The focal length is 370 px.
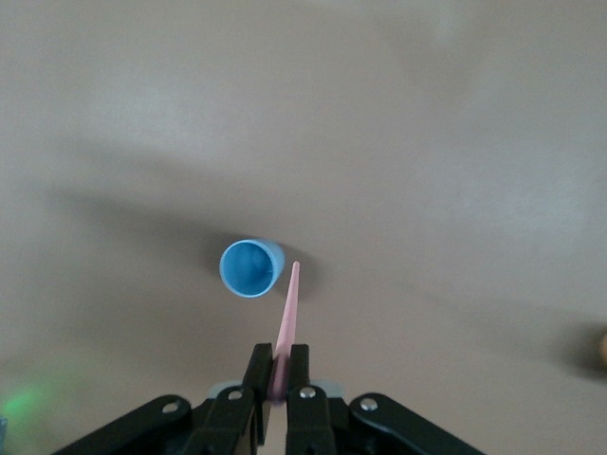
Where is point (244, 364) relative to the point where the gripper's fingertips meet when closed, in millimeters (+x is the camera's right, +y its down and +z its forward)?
(-94, 171, 459)

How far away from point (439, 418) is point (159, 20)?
78.4cm

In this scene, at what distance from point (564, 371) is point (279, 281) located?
1.465 feet

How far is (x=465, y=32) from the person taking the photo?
1.709 feet

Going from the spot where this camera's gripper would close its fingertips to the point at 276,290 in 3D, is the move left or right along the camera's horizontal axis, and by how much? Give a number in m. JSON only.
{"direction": "left", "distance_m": 0.037}

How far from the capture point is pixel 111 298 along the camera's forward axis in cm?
65.6

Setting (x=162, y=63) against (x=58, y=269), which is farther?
(x=58, y=269)

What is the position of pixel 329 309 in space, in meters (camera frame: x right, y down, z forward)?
(0.038, 0.129, 0.589)

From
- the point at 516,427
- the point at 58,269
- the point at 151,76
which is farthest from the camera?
the point at 58,269

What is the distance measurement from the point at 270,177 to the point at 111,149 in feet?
0.951

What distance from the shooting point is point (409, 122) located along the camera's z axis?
21.45 inches

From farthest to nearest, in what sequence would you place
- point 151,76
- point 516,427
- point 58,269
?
point 58,269, point 151,76, point 516,427

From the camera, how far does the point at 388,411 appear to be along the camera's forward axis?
104mm

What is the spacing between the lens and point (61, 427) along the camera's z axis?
0.701 m

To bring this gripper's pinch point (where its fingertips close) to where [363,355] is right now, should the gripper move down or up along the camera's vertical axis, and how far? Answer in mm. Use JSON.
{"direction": "down", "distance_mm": 143}

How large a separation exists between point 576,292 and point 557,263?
4.9 cm

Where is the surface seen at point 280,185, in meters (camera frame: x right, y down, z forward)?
(-0.040, -0.070, 0.586)

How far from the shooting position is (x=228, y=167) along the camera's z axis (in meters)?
0.599

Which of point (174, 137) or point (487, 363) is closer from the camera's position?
point (487, 363)

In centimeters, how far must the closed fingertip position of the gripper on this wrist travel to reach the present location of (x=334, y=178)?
43.4

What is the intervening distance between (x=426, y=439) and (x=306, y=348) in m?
0.067

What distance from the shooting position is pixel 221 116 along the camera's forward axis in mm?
594

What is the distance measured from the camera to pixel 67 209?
65.7 centimetres

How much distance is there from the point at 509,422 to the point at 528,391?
56mm

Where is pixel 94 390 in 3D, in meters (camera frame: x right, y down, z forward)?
(-0.395, 0.302, 0.680)

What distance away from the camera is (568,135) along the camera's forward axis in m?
0.509
